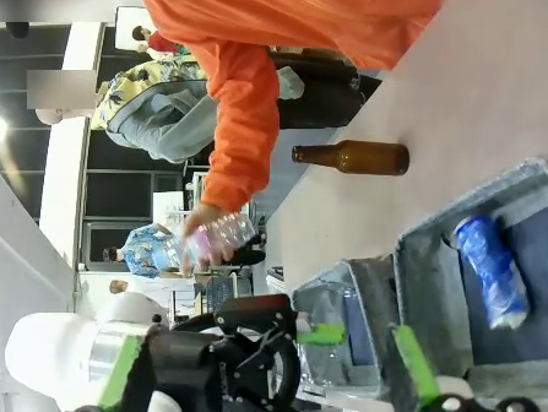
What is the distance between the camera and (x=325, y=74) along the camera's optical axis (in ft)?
4.996

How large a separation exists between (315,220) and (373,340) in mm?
515

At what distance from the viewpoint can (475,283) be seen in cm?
52.9

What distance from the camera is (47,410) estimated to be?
387.3 centimetres

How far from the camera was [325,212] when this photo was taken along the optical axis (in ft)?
3.449

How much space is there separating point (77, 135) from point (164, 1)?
6028 mm

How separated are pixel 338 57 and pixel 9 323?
3.366 meters

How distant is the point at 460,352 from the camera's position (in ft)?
1.766

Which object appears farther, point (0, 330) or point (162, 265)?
point (162, 265)

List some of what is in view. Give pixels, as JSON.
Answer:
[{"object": "clear bottle", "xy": [217, 237]}]

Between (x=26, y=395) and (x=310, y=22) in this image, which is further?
(x=26, y=395)

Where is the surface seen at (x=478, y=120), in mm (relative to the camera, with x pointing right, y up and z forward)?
(271, 113, 534)

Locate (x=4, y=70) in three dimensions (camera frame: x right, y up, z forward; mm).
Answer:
(-4412, 2252, 6068)

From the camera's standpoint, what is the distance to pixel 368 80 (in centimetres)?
165.3

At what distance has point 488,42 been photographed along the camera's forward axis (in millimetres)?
502

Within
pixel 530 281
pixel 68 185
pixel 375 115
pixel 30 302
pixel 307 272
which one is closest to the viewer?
pixel 530 281

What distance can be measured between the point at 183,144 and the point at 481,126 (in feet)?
3.033

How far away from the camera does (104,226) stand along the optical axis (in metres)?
5.893
